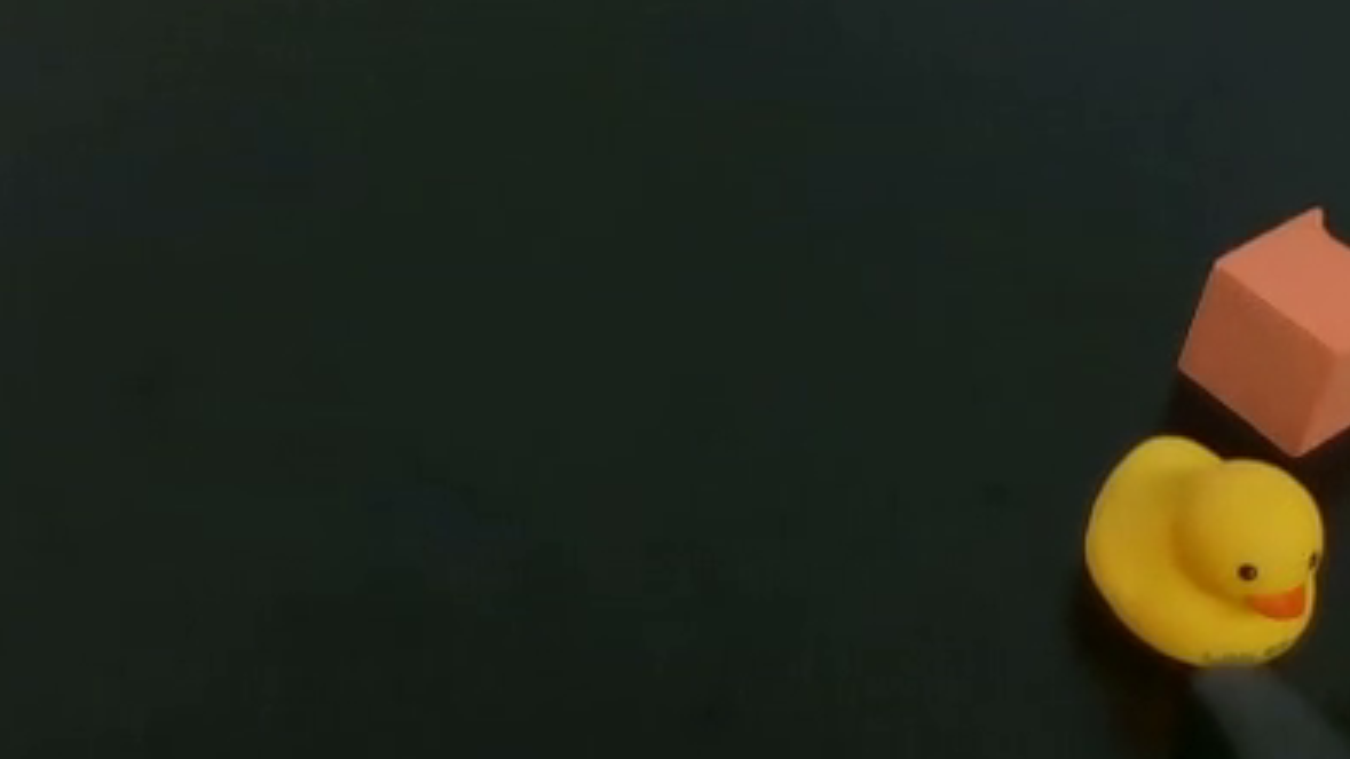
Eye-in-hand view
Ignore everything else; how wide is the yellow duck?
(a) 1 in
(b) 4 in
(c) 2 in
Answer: (c) 2 in
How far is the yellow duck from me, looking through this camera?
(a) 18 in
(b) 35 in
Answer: (a) 18 in
